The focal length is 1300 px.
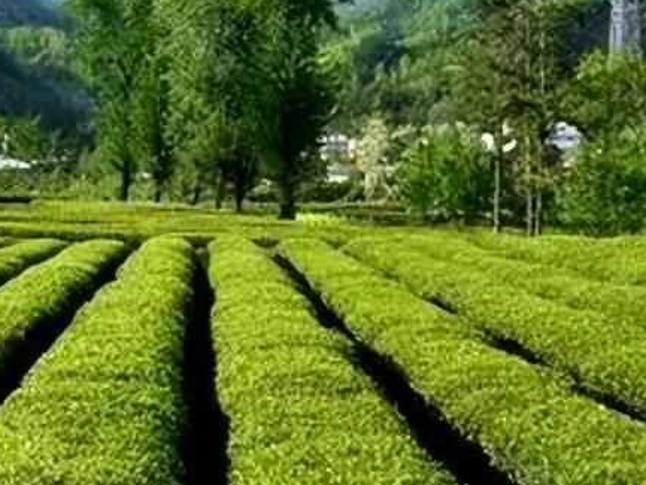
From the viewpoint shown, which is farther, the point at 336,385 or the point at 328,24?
the point at 328,24

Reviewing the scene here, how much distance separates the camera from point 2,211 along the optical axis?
6282 centimetres

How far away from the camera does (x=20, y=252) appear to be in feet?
127

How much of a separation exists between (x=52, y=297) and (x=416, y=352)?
29.4 ft

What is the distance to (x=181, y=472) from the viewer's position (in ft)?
41.4

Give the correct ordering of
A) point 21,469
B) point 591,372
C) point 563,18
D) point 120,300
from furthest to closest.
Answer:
point 563,18, point 120,300, point 591,372, point 21,469

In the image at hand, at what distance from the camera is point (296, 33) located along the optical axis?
68947 millimetres

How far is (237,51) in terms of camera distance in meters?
69.4

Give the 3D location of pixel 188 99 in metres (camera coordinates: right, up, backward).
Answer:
(-7.42, 7.89, -71.41)

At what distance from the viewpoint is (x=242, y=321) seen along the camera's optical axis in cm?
2302

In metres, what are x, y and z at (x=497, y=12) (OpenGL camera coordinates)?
(8.40, 11.18, -65.19)

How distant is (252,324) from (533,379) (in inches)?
259

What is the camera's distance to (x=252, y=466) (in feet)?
41.4

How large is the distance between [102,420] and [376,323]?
1046cm

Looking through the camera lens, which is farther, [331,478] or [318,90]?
[318,90]

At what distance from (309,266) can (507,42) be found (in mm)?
31063

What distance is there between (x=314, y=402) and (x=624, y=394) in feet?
16.8

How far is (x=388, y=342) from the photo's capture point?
21721mm

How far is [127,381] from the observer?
1635 centimetres

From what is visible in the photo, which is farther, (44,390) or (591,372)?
(591,372)

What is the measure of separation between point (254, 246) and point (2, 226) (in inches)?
531

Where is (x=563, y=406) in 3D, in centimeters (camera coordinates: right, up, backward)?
(276, -191, -1535)

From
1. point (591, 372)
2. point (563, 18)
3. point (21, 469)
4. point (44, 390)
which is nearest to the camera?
point (21, 469)
